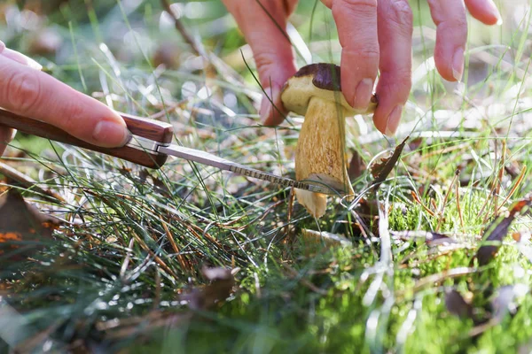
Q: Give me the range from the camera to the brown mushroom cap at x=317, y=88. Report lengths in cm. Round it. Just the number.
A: 38
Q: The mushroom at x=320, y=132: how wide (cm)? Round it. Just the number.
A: 4
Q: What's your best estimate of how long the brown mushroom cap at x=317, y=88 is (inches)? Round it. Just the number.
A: 2
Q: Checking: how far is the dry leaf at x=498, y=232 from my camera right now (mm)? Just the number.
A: 329
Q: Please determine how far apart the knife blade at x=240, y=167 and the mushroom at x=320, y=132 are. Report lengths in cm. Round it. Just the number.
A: 6
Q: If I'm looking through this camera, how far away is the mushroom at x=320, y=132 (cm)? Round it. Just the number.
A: 40
